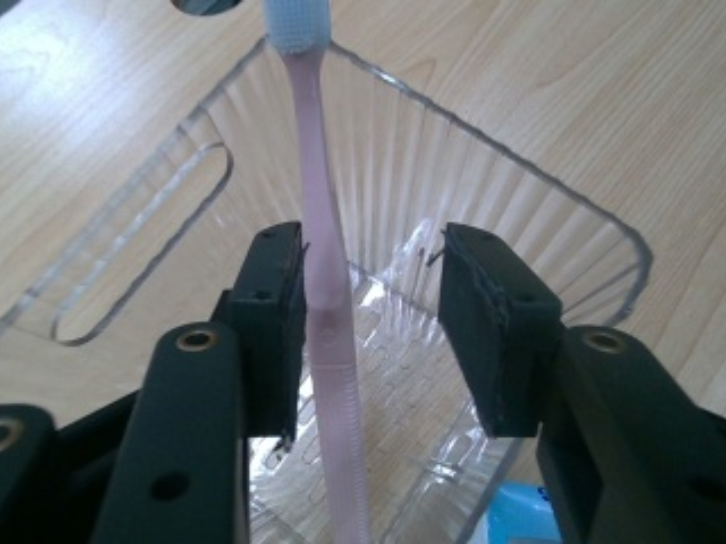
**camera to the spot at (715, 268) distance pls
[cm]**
20.2

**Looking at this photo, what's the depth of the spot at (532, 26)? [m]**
0.249

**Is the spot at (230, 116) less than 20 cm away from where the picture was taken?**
No

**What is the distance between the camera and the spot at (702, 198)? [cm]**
21.3

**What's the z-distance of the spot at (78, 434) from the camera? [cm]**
6.6

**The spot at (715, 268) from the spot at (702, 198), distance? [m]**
0.032

